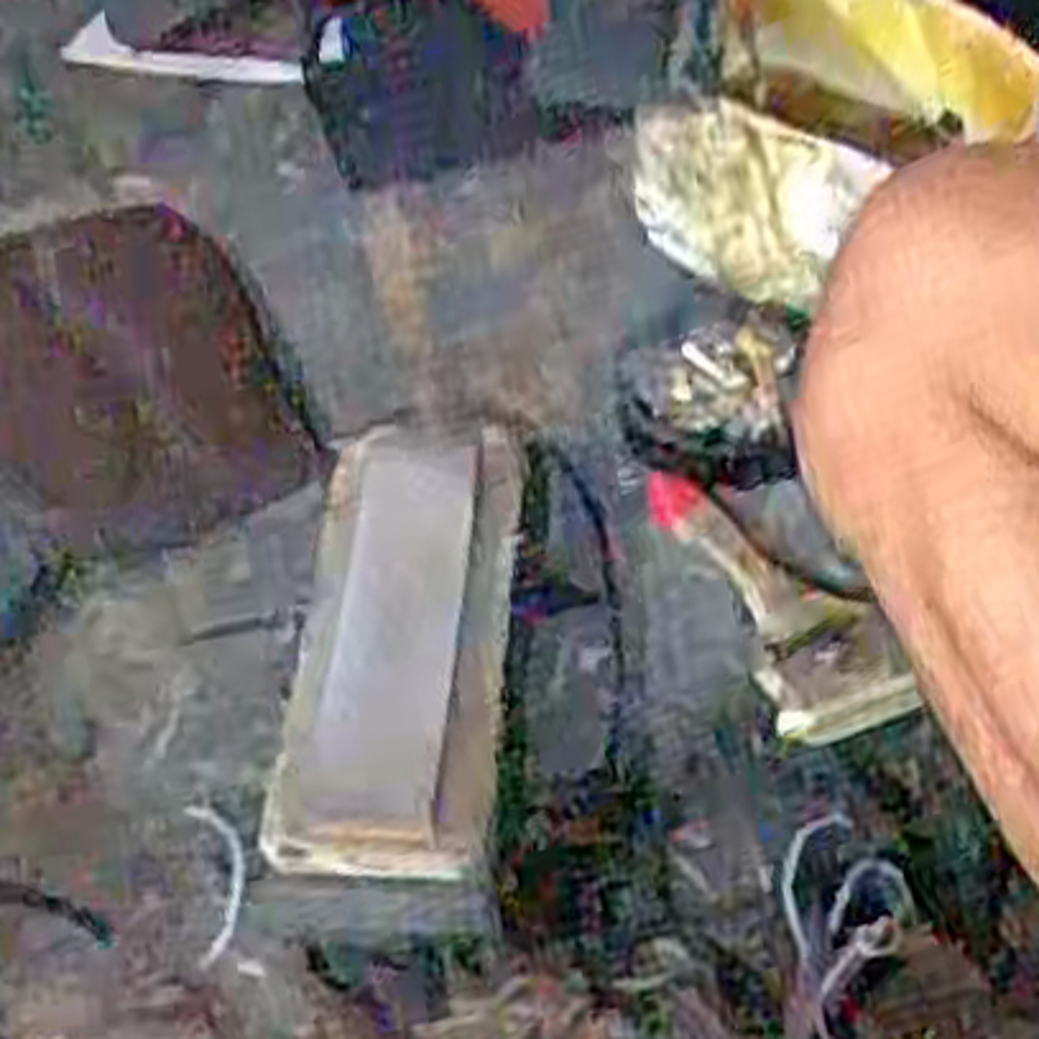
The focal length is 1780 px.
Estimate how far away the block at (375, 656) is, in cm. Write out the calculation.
Opposite edges: (410, 429), (366, 882)
Physical size ~ 19.4 cm
Size in pixels = sqrt((410 - 366)**2 + (882 - 429)**2) = 455 px
Depth = focal length * physical size / size in pixels = 1780 * 19.4 / 455 = 75.9 cm
